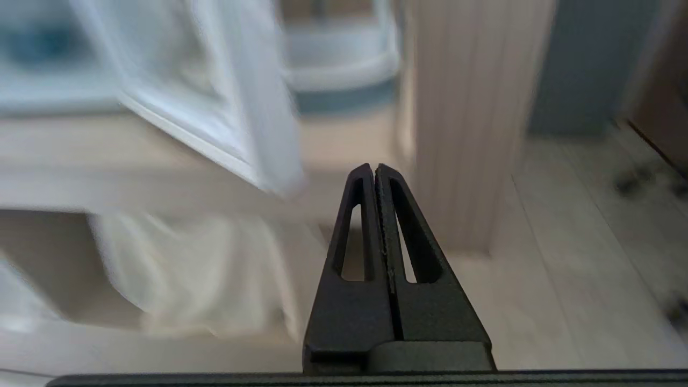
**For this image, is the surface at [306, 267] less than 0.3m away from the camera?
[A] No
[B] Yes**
[A] No

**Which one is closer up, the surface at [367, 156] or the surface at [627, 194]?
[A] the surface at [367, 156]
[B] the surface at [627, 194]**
[A] the surface at [367, 156]

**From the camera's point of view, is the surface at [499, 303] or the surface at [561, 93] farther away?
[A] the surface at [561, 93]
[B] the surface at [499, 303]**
[A] the surface at [561, 93]

